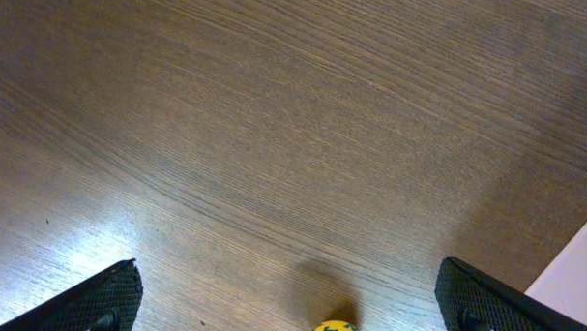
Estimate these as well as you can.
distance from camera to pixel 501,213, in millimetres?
265
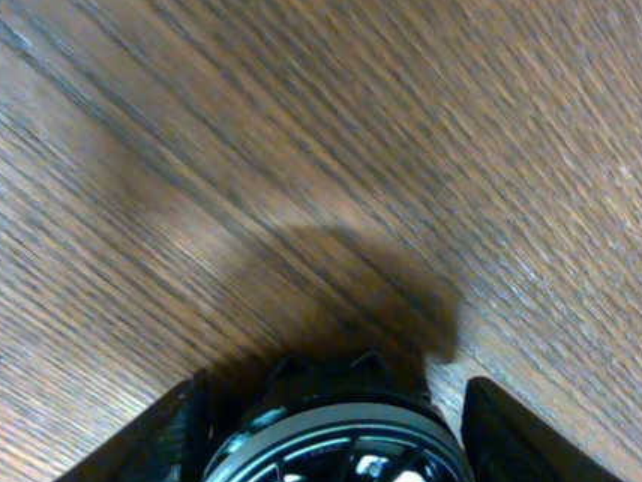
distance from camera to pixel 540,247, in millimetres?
97
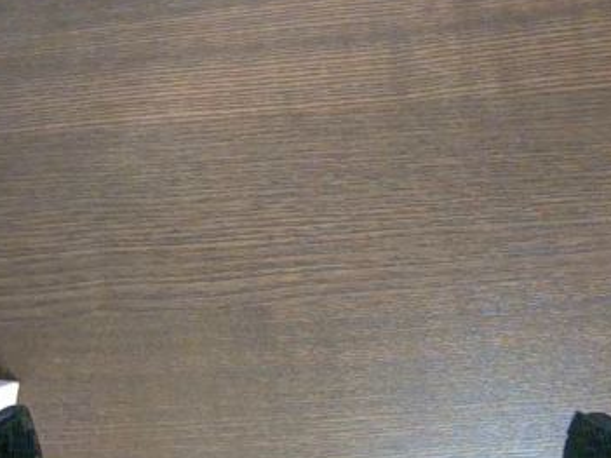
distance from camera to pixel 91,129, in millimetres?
321
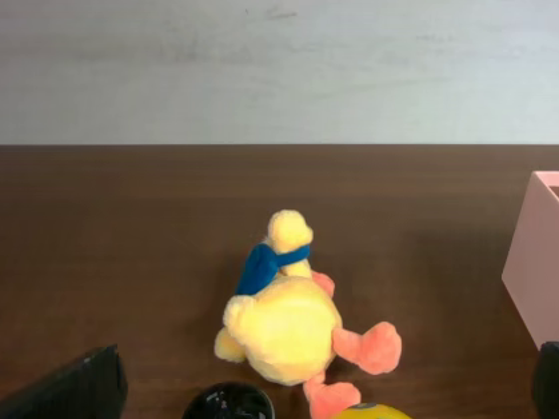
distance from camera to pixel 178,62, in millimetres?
580
